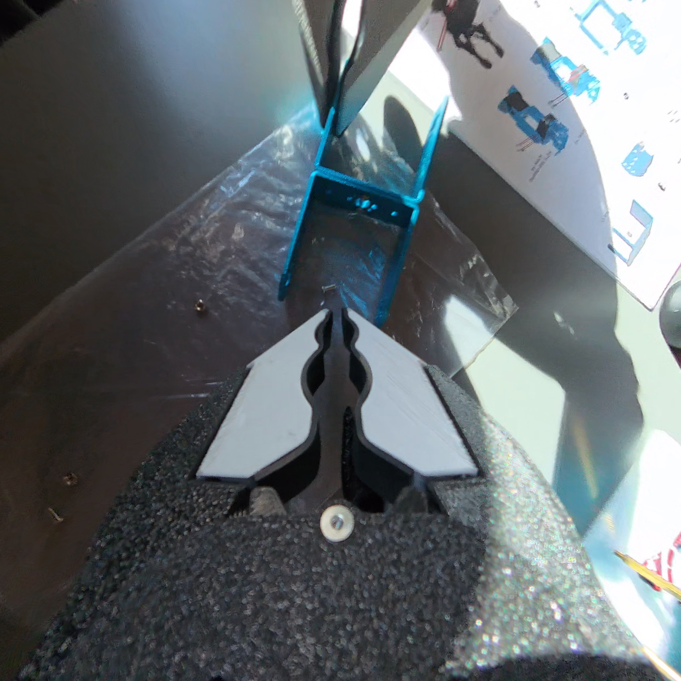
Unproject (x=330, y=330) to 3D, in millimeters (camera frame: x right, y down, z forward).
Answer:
(-5, -5, 133)

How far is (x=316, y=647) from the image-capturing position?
3.9 centimetres

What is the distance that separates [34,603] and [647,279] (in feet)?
1.373

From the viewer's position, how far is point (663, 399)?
0.694 feet

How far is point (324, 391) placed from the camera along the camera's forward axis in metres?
0.168

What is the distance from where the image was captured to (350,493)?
6.76 inches

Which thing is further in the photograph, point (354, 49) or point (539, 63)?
point (539, 63)

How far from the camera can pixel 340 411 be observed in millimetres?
170

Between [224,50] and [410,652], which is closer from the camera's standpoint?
[410,652]

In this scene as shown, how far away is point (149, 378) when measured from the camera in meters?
0.151

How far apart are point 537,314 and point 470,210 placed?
0.083m

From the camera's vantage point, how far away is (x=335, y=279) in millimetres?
168

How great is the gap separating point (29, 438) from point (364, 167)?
0.746ft

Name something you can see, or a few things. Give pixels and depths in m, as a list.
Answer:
- small screw (328, 288): 0.167 m
- mat (70, 478): 0.145 m

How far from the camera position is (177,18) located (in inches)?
5.87

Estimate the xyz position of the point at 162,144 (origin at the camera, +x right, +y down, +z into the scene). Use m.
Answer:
(-0.093, -0.103, 0.150)

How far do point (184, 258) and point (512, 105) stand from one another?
0.224 m

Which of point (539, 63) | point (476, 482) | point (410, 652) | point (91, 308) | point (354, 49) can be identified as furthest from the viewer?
point (539, 63)
